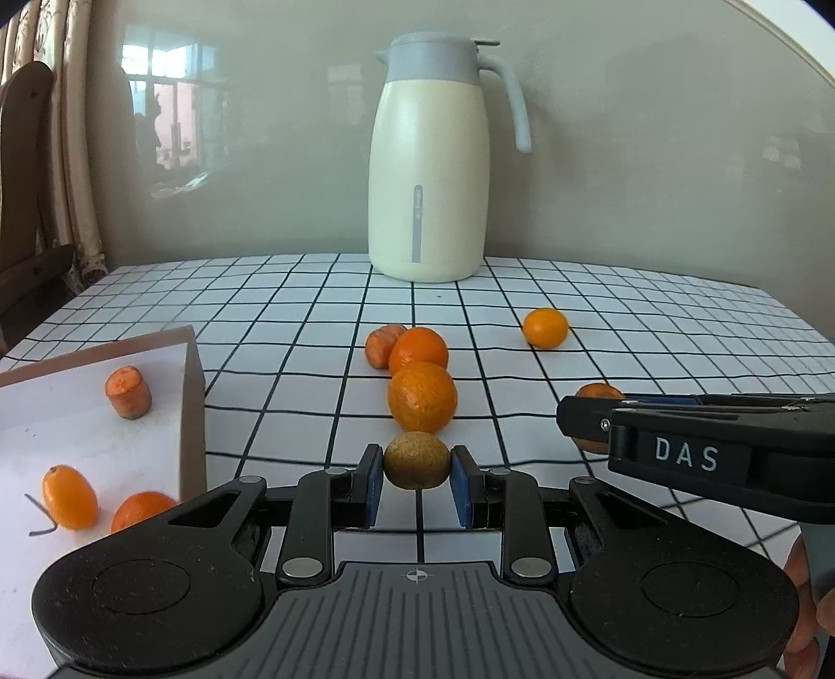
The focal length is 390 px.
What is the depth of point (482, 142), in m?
0.355
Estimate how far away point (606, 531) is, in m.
0.067
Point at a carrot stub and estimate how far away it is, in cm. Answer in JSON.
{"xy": [382, 345], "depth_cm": 26.0}
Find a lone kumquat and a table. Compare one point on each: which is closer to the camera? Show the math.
Lone kumquat: at (546, 328), depth ≈ 28.7 cm
Table: at (679, 335), depth ≈ 33.7 cm
Depths: 28.7 < 33.7
Closer: lone kumquat
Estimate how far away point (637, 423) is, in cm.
9.5
